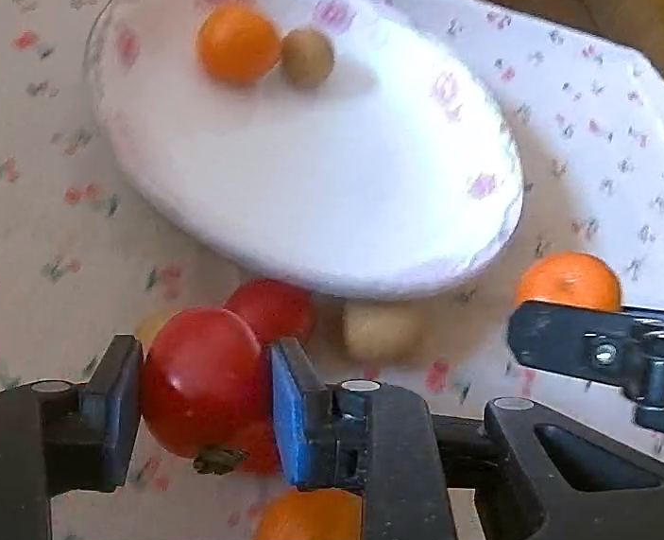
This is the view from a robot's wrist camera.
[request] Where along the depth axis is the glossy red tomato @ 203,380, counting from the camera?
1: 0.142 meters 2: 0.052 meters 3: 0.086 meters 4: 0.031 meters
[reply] 1
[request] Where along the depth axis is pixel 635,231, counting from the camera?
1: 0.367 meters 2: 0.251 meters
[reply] 1
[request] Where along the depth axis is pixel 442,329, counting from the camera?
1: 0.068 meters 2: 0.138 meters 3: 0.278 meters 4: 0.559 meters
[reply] 3
